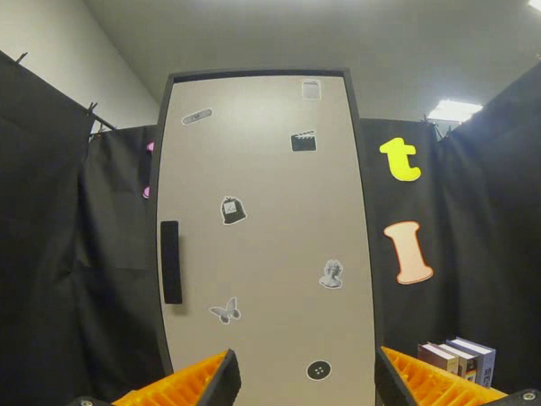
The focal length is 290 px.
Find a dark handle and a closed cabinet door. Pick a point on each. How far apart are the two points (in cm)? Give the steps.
Dark handle: at (170, 262), depth ≈ 41.4 cm
Closed cabinet door: at (267, 254), depth ≈ 45.1 cm
Offset across the image ≈ 14.9 cm
Depth offset = 45.1 − 41.4 = 3.7 cm
Straight-line distance = √(offset across the image² + depth offset²) = √(14.9² + 3.7²) = 15.4 cm
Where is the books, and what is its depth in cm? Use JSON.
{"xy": [465, 361], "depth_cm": 49.8}
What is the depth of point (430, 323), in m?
1.258
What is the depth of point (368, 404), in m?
0.423
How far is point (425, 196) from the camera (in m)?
1.366
